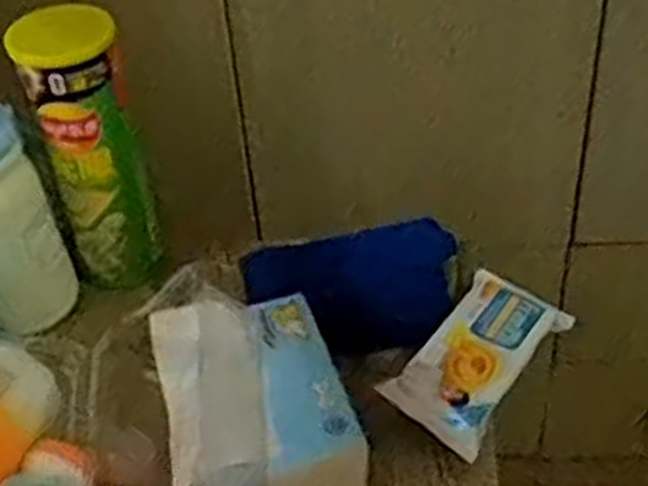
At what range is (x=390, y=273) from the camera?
0.726 meters

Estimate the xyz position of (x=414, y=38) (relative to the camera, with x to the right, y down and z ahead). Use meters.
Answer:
(0.091, -0.204, 0.962)

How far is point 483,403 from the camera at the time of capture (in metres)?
0.621

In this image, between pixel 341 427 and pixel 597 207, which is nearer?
pixel 341 427

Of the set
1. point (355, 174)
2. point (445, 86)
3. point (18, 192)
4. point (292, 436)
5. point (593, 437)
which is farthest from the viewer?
point (593, 437)

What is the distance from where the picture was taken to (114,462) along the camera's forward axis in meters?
0.587

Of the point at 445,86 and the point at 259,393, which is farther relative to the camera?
the point at 445,86

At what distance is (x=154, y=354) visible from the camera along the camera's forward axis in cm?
62.8

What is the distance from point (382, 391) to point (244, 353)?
98 millimetres

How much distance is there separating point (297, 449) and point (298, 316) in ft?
0.343

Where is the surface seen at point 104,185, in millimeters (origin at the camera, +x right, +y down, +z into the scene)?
(-157, -41, 703)

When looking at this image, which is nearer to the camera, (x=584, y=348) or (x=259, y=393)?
(x=259, y=393)

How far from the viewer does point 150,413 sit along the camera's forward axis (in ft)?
1.987

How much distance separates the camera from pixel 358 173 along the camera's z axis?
3.657ft

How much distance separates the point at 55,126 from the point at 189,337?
17.7cm

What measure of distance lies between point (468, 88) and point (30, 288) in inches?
19.91

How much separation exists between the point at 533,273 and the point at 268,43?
42.8 cm

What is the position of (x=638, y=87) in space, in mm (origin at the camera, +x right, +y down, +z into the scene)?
(312, -154, 941)

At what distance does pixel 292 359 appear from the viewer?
612 mm

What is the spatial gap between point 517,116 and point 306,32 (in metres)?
0.238

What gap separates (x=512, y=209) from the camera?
3.634ft

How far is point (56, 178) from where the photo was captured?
2.309ft

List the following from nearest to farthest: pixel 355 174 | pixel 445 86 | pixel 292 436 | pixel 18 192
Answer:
1. pixel 292 436
2. pixel 18 192
3. pixel 445 86
4. pixel 355 174
